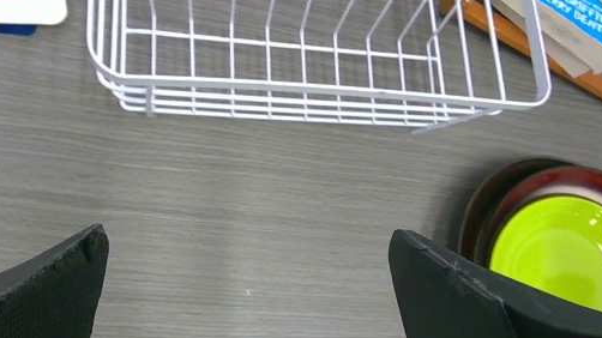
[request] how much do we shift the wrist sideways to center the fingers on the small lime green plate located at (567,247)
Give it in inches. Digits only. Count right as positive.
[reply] 11
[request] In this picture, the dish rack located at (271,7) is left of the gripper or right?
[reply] right
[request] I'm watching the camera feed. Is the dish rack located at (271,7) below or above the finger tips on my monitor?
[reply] above
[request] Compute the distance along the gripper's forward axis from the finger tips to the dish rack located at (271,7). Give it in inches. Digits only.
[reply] 11
